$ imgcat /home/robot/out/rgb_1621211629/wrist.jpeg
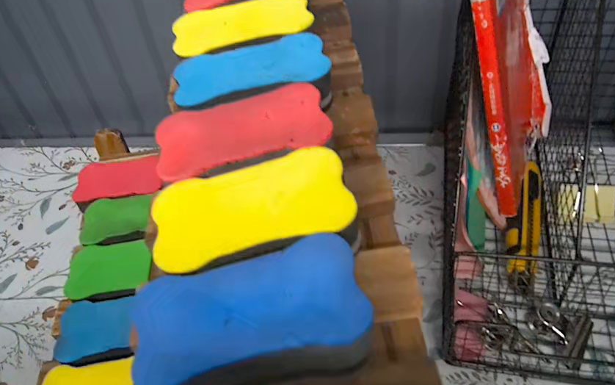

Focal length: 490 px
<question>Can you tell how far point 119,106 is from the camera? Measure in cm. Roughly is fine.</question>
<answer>64 centimeters.</answer>
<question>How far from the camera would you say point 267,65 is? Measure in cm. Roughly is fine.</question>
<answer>23 centimeters.</answer>
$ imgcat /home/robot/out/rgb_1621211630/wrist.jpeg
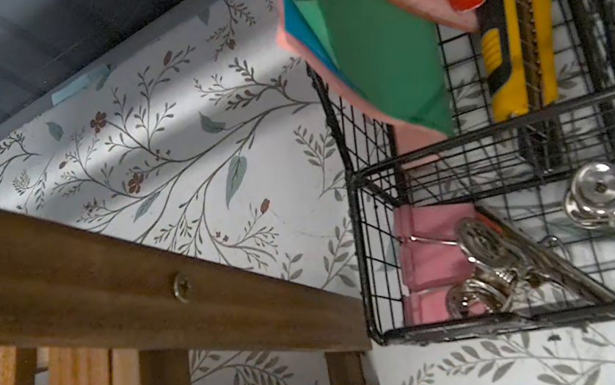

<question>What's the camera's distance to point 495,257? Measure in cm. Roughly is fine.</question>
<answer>20 centimeters.</answer>
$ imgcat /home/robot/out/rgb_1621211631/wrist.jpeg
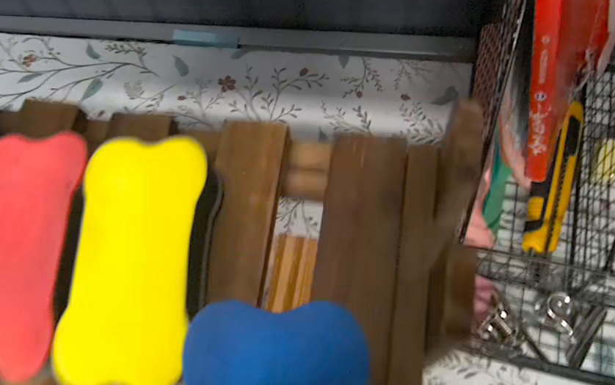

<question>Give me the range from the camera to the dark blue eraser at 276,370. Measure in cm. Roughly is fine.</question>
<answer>9 centimeters.</answer>
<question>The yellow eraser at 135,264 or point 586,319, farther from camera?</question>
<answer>Point 586,319.</answer>
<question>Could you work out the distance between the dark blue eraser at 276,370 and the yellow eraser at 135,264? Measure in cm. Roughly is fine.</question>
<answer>7 centimeters.</answer>
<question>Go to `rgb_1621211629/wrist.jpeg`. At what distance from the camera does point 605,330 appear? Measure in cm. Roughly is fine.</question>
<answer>44 centimeters.</answer>
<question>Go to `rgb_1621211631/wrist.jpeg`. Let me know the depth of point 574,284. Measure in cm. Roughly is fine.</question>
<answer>40 centimeters.</answer>
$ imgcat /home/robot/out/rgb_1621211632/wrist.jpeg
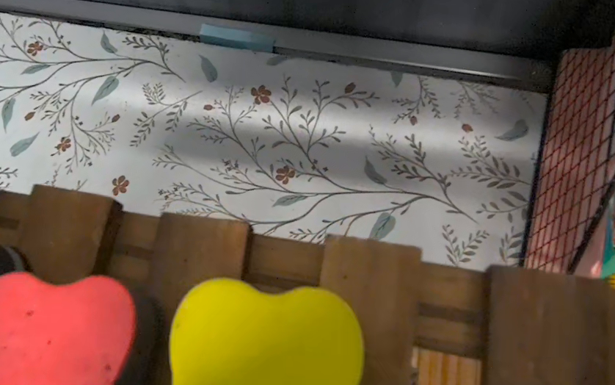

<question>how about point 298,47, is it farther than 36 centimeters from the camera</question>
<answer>Yes.</answer>
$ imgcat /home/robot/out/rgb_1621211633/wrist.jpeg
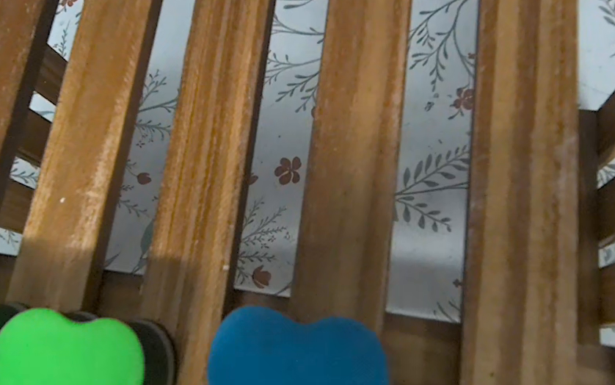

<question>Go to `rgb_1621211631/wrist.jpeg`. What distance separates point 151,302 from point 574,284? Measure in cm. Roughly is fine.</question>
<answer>37 centimeters.</answer>
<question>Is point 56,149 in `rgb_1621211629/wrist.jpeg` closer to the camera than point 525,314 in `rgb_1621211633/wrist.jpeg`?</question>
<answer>No.</answer>
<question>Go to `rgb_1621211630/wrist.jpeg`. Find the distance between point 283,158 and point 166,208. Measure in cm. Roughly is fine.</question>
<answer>10 centimeters.</answer>
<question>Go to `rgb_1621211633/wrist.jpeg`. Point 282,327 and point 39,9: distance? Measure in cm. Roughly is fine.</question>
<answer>13 centimeters.</answer>
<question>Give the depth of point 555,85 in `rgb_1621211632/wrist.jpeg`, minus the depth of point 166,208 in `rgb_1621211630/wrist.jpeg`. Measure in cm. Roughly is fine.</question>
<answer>8 centimeters.</answer>
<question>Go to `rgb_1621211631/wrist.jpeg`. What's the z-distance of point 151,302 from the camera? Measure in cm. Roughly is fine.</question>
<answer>14 centimeters.</answer>
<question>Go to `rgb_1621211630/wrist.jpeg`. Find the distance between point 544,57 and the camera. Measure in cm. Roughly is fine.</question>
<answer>23 centimeters.</answer>
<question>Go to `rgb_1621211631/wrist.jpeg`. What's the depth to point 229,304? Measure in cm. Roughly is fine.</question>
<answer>10 centimeters.</answer>
